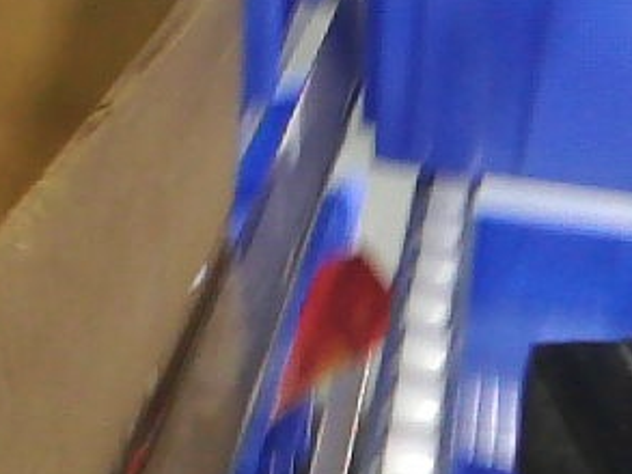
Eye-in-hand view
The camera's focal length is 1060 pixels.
From the look of it, the spot at (447, 251) is 68.9 cm from the camera.
From the look of it, the spot at (175, 412) is 46.8 cm from the camera.
From the look of it, the spot at (177, 54) is 40.2 cm from the camera.
From the look of it, the spot at (417, 9) is 63.8 cm from the camera.
